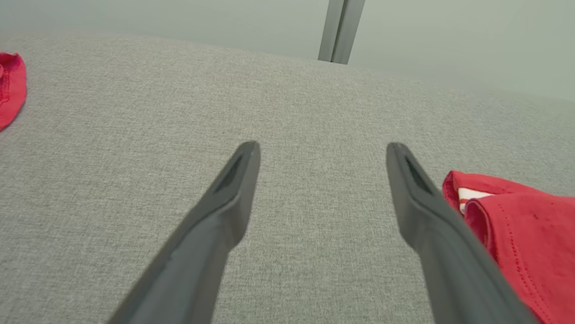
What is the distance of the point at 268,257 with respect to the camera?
195 mm

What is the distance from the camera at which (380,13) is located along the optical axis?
668 mm

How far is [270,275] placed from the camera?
18.8 cm

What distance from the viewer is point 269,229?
0.208m

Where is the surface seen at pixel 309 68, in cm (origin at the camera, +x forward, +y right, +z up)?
(40.1, 2.9, 12.2)

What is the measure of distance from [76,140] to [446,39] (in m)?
0.766

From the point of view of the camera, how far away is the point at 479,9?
0.662 metres

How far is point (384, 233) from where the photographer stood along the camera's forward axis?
0.215 meters

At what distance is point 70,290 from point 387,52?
73.9 centimetres

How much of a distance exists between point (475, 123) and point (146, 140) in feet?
1.120

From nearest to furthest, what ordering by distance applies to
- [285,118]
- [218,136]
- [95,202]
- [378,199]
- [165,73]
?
[95,202] < [378,199] < [218,136] < [285,118] < [165,73]

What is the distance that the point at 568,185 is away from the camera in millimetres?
280

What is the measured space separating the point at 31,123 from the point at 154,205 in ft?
0.438

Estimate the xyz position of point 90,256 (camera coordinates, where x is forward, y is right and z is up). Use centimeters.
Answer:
(18.4, -10.8, -5.2)

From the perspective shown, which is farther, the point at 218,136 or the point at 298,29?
the point at 298,29

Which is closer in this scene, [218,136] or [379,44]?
[218,136]

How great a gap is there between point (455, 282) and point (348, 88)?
32.7 centimetres

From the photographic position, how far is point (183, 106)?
0.949 ft

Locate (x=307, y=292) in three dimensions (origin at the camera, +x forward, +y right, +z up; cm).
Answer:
(18.4, 1.2, -7.4)

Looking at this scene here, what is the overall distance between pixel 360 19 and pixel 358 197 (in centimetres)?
57.6

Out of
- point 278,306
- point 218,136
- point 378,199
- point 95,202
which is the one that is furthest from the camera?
point 218,136

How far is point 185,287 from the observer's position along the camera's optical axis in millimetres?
66

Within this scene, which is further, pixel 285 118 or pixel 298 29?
pixel 298 29
